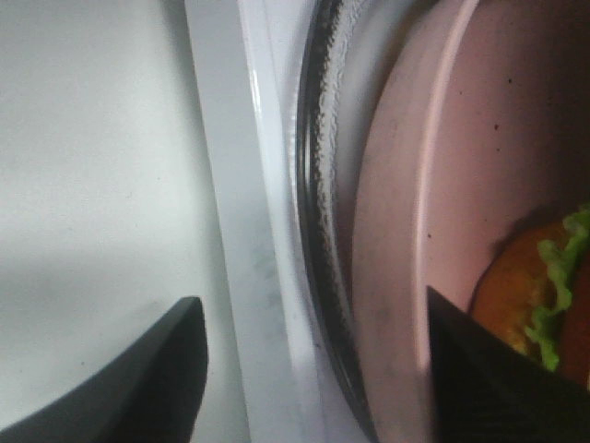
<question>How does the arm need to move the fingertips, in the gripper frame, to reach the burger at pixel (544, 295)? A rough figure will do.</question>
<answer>3 inches right, 0 inches up, 1 inch forward</answer>
